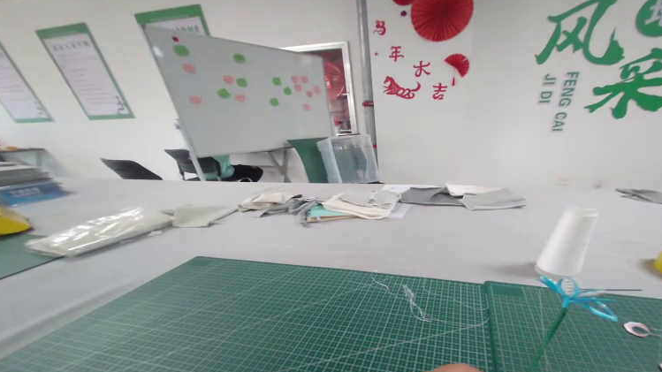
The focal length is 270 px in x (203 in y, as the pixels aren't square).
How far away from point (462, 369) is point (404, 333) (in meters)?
0.167

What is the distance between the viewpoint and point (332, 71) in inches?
130.21

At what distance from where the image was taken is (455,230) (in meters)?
0.635

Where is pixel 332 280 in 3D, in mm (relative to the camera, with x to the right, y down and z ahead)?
(1, 228, 484)

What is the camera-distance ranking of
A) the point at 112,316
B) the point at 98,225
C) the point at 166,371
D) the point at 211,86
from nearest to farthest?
the point at 166,371 → the point at 112,316 → the point at 98,225 → the point at 211,86

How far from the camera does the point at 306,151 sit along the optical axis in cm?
274.8

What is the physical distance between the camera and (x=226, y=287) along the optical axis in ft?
1.703

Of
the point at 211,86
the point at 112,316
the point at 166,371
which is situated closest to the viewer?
the point at 166,371

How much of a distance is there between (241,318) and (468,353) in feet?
1.104

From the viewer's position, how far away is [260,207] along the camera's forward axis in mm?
1006

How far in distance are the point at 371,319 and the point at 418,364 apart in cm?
10.3

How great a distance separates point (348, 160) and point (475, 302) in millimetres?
2674

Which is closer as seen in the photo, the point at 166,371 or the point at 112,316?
the point at 166,371

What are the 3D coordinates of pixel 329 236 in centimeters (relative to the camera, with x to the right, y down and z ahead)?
(-0.3, 17.1, 70.0)

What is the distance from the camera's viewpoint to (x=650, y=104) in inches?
82.48

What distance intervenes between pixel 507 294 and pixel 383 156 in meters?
2.681

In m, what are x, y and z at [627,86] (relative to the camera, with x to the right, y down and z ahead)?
(2.616, -1.190, 2.148)

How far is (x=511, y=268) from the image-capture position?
17.27 inches

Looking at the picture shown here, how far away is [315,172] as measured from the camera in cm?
281.6

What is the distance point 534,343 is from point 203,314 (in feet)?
1.615

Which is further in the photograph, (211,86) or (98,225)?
(211,86)

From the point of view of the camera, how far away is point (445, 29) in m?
2.239
